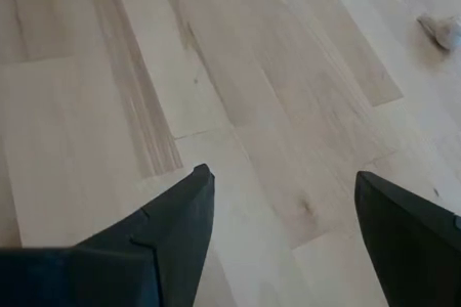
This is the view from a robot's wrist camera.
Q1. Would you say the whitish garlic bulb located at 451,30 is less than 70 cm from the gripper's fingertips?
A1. yes

